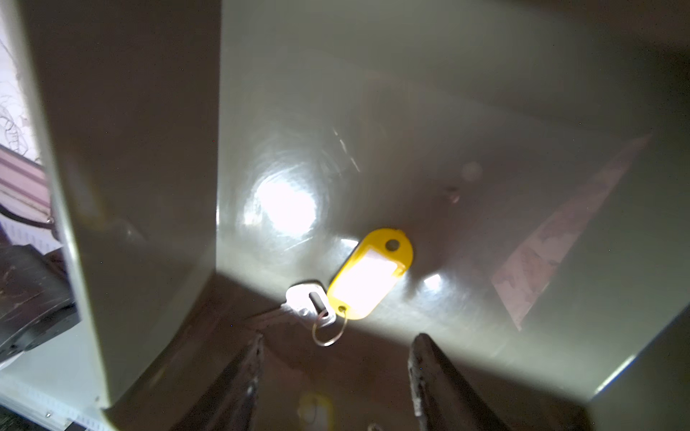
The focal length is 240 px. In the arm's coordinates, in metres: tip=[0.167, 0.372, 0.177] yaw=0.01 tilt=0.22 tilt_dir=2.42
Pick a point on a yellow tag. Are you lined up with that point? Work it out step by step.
Yellow tag: at (379, 261)
Spot straight below the gripper: (348, 313)
Gap right in the image ≈ 0.012 m
Gap up in the image ≈ 0.028 m
Image right, in the arm's axes = (cos(yaw), sin(yaw)) = (cos(0.01), sin(0.01)) = (1.000, 0.010)
Image up, in the arm's axes = (-sin(yaw), cos(yaw)) = (-0.010, 1.000)
Move = gap right * image right + gap up * image up = 0.012 * (1.000, 0.010) + 0.028 * (-0.010, 1.000) = (0.012, 0.028) m
New position = tip + move = (0.167, 0.372) + (0.012, 0.028) = (0.179, 0.400) m
Length of the move = sqrt(0.012^2 + 0.028^2) = 0.030 m
Lined up (within 0.02 m)? 0.030 >= 0.02, so no
